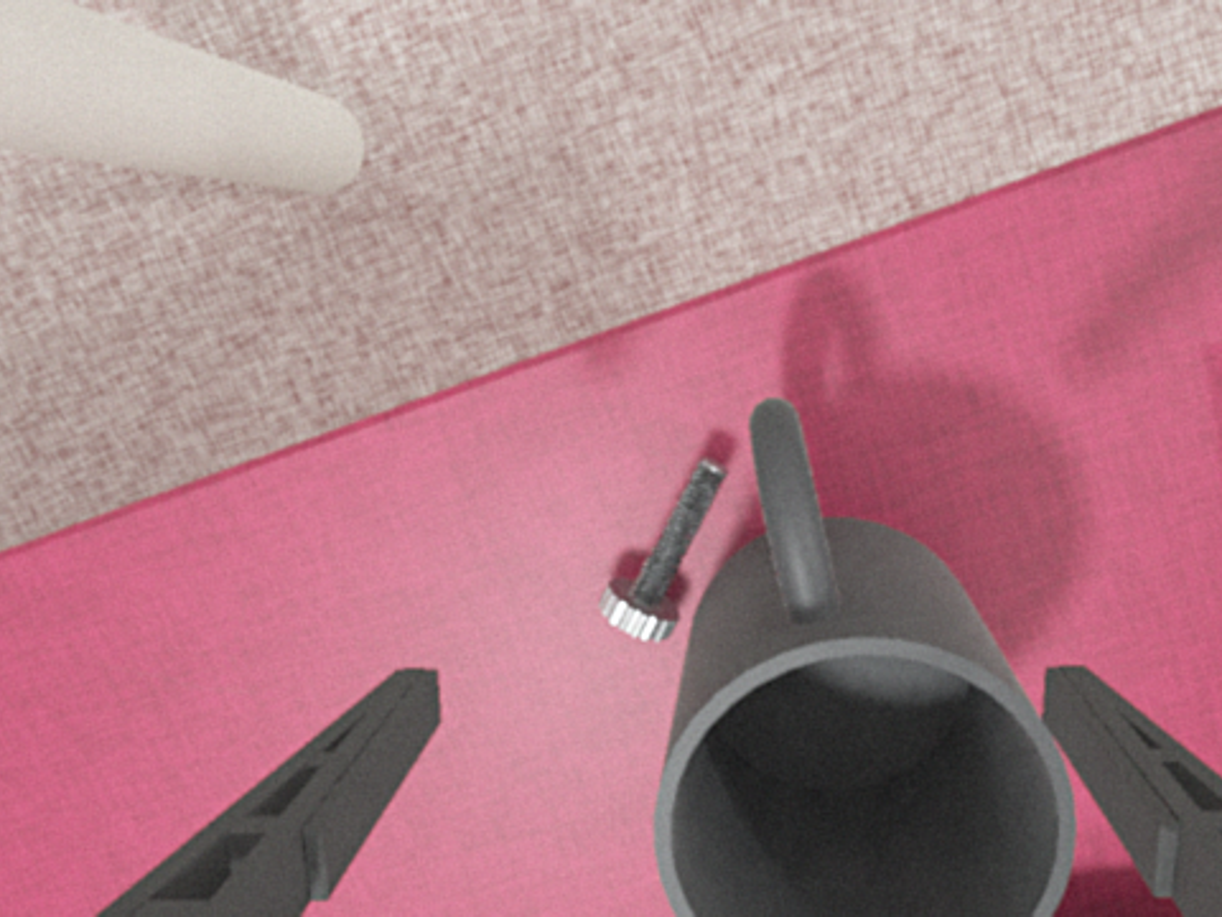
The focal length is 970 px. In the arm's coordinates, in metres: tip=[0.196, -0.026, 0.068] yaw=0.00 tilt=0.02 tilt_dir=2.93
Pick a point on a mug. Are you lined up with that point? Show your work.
Mug: pixel (854, 734)
Spot straight below the gripper: (750, 532)
Offset right in the image ≈ 0.026 m
Offset up in the image ≈ -0.051 m
Image right, in the arm's axes = (cos(yaw), sin(yaw)) = (cos(0.00), sin(0.00)) = (1.000, 0.000)
Image up, in the arm's axes = (-sin(yaw), cos(yaw)) = (0.000, 1.000)
Move = offset right * image right + offset up * image up = 0.026 * (1.000, 0.000) + (-0.051) * (0.000, 1.000) = (0.026, -0.051) m
New position = tip + move = (0.196, -0.026) + (0.026, -0.051) = (0.222, -0.077) m
Length of the move = sqrt(0.026^2 + (-0.051)^2) = 0.057 m
Lined up (within 0.02 m)? 0.057 >= 0.02, so no
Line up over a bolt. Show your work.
Bolt: pixel (645, 594)
Spot straight below the gripper: (750, 532)
Offset right in the image ≈ -0.024 m
Offset up in the image ≈ -0.011 m
Image right, in the arm's axes = (cos(yaw), sin(yaw)) = (cos(0.00), sin(0.00)) = (1.000, 0.000)
Image up, in the arm's axes = (-sin(yaw), cos(yaw)) = (0.000, 1.000)
Move = offset right * image right + offset up * image up = -0.024 * (1.000, 0.000) + (-0.011) * (0.000, 1.000) = (-0.024, -0.011) m
New position = tip + move = (0.196, -0.026) + (-0.024, -0.011) = (0.172, -0.037) m
Length of the move = sqrt((-0.024)^2 + (-0.011)^2) = 0.026 m
Lined up before the move (within 0.02 m)? 0.026 >= 0.02, so no
